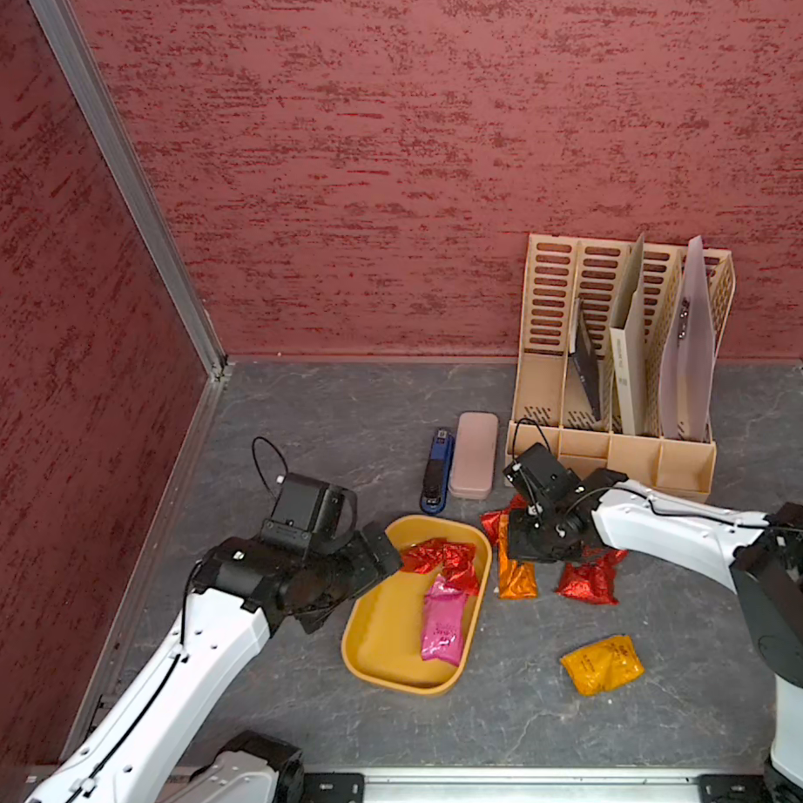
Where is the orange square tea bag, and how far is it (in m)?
(603, 665), 0.840 m
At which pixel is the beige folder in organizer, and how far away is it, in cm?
(629, 369), 91.8 cm
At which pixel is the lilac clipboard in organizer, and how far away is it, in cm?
(685, 389), 118.9 cm
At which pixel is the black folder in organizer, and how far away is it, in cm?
(584, 361), 104.4 cm
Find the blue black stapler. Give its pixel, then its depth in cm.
(432, 499), 102.0 cm
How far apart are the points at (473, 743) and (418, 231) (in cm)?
77.5
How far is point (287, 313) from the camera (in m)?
1.19
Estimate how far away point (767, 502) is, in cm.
104.3
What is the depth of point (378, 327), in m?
1.21
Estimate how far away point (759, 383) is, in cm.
120.7
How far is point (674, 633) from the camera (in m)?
0.90
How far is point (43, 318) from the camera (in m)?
0.79
